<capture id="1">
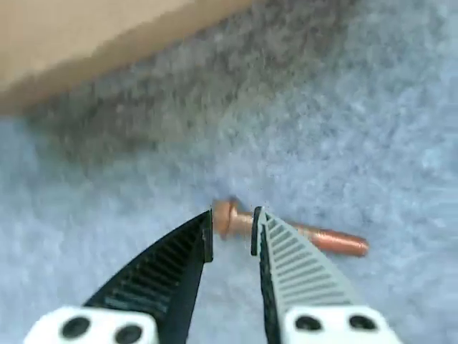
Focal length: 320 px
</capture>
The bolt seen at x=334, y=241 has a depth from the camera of 0.144 metres.
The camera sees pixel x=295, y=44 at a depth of 0.124 metres.
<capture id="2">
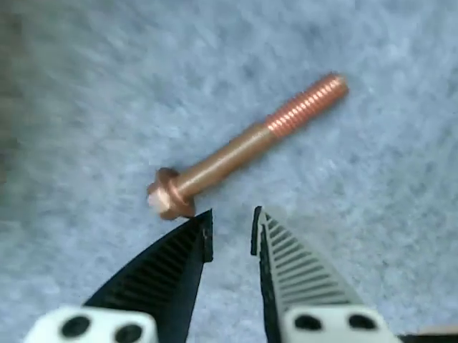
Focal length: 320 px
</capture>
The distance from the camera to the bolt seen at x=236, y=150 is 0.107 metres.
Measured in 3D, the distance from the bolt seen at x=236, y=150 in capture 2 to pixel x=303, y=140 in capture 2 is 0.024 metres.
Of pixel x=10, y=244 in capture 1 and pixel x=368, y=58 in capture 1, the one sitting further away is pixel x=10, y=244 in capture 1.
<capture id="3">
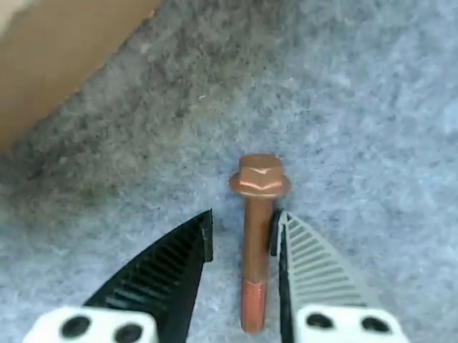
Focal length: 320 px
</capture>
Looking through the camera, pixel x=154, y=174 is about 0.114 metres away.
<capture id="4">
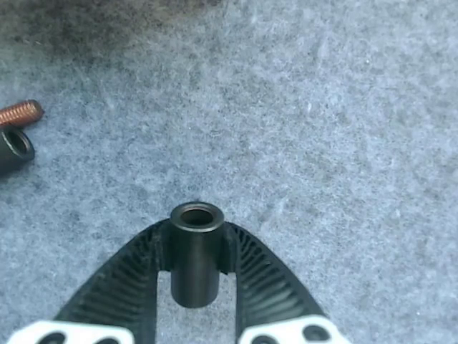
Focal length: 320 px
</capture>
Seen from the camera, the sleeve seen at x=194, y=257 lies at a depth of 0.109 metres.
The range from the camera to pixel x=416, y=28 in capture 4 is 0.143 metres.
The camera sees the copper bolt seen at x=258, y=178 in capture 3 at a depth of 0.102 metres.
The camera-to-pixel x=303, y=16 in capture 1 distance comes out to 0.121 metres.
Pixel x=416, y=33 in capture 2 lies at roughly 0.095 metres from the camera.
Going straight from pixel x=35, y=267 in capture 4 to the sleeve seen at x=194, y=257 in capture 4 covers 0.091 metres.
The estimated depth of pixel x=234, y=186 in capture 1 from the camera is 0.142 metres.
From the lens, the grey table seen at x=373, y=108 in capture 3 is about 0.103 metres away.
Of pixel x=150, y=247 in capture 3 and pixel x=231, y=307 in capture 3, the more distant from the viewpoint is pixel x=231, y=307 in capture 3.
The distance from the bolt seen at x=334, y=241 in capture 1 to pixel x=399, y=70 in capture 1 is 0.075 metres.
